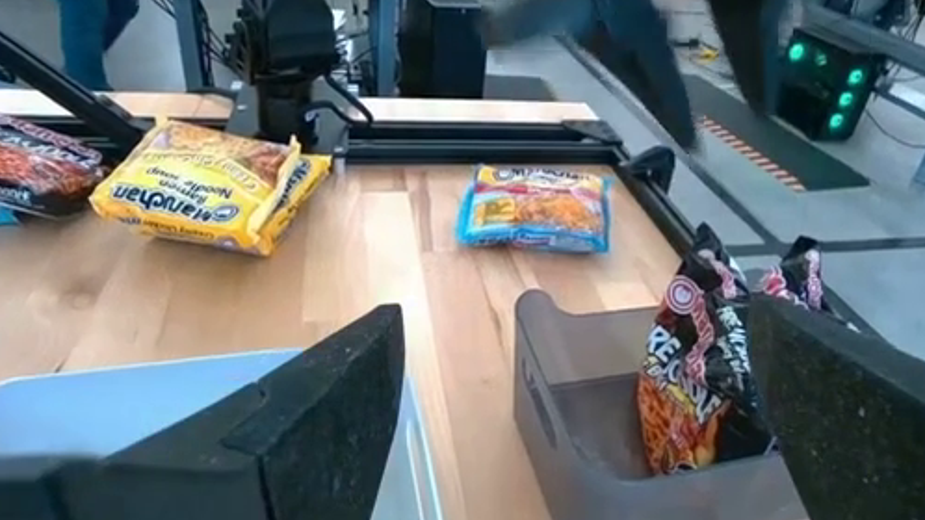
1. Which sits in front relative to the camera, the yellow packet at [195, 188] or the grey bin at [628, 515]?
grey bin
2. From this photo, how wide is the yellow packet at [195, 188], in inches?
4.9
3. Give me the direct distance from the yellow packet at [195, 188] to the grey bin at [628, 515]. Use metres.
0.380
